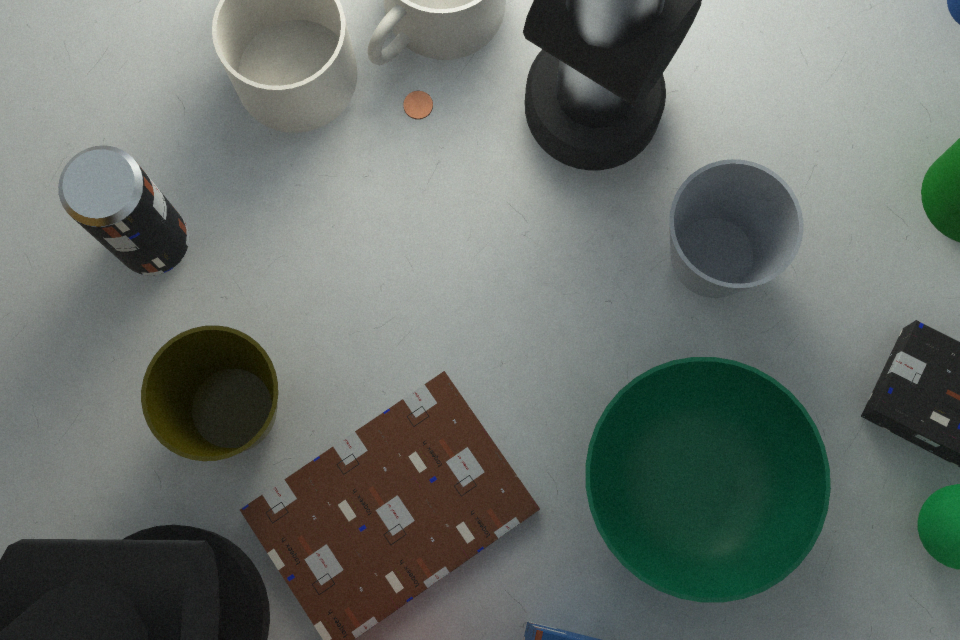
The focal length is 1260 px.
Going straight from the mug near [436, 28] to the cup near [733, 228] covers 10 in.
In the real scene, the spot at [696, 191] and the coin near [418, 105] are separated by 9 in, point to point.
The picture puts the mug near [436, 28] at a depth of 35 in.
